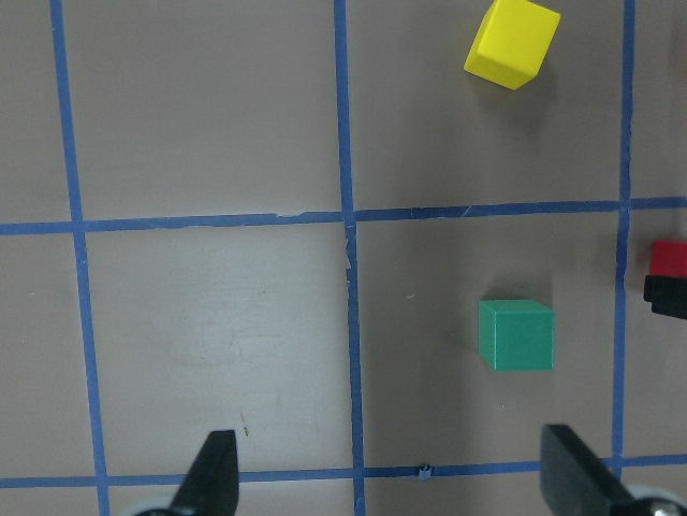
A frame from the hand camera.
How far would my fingertips travel in a straight line to get to the green cube at (516,327)? Use centimeters. Answer in a sentence.
That's about 26.8 centimetres.
what move, relative to the hand itself, reaches the red block at (669,255)
Use centimeters. Tell me briefly.
26.0 centimetres right, 3.4 centimetres up and 26.2 centimetres forward.
For the next grasp on the yellow cube at (516,31), shift left or shift right? Tell me briefly.
Easy: right.
Robot, how far up or down in your own frame do you need to shift to line up with the yellow cube at (516,31)? Use centimeters. Tell me briefly.
20.4 centimetres up.
